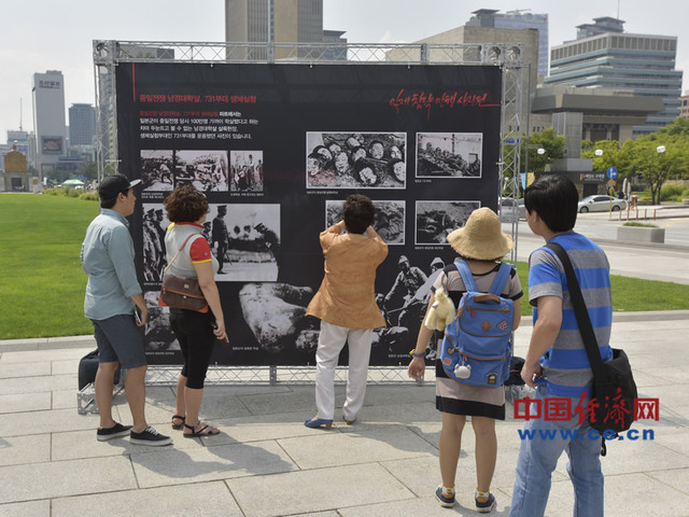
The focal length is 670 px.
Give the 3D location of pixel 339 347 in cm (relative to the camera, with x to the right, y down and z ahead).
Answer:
(-4, 74, 554)

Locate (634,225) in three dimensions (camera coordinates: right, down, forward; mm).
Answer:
(11982, -1356, 27516)

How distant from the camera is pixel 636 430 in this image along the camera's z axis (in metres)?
5.05

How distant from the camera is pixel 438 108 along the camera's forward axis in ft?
20.2

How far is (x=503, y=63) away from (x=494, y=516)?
4.03 m

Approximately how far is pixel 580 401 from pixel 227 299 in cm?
386

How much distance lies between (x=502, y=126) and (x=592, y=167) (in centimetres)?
6651

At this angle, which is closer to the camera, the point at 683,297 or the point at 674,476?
the point at 674,476

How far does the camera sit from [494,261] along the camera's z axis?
3.92 meters

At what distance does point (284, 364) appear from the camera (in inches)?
251

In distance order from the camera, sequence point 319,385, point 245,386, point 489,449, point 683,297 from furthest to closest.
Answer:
point 683,297 > point 245,386 > point 319,385 > point 489,449

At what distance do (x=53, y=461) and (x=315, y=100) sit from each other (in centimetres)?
368

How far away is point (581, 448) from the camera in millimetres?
3230

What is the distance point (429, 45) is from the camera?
6141 mm

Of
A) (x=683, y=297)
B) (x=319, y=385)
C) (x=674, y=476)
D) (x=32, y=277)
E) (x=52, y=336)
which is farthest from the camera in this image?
(x=32, y=277)

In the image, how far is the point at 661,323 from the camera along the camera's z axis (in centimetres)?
1014

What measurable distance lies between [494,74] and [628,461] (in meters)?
3.50

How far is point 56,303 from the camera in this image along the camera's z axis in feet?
38.5

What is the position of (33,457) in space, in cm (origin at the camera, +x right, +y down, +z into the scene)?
(-225, 144, 483)

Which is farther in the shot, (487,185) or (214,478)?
(487,185)

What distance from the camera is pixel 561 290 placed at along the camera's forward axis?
3014mm

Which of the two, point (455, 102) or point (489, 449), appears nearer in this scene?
point (489, 449)

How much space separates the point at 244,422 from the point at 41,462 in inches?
63.3
